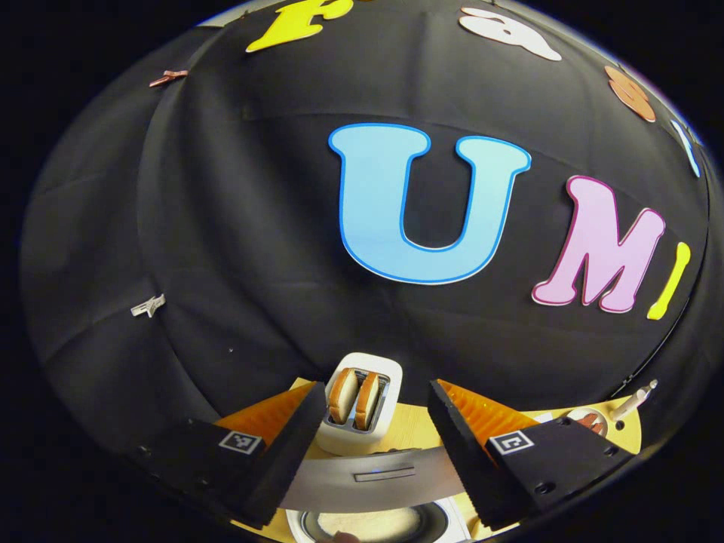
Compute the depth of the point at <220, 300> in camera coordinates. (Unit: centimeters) 50.3 centimeters.
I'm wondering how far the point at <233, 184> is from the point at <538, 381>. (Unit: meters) 0.867 meters.
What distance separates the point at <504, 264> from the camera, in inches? 14.7 inches.
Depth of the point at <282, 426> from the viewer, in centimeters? 8.6 centimeters.
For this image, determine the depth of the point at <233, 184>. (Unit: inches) 15.4 inches.
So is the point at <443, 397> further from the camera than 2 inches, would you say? Yes.
